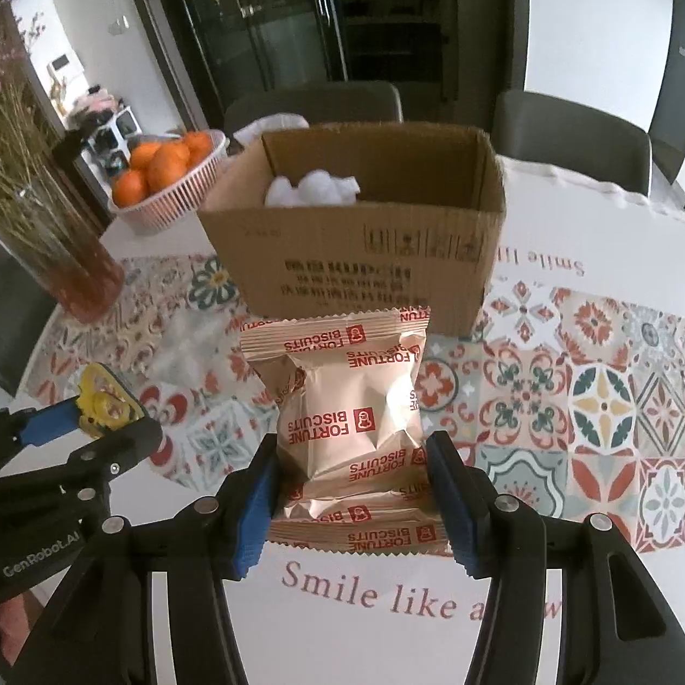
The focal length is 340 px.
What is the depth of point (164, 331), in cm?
37.8
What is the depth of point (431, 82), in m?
1.160
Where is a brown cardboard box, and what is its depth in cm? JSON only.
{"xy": [420, 235], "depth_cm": 21.2}
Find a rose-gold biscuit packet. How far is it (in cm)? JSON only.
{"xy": [338, 375], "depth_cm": 10.0}
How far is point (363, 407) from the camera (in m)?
0.098
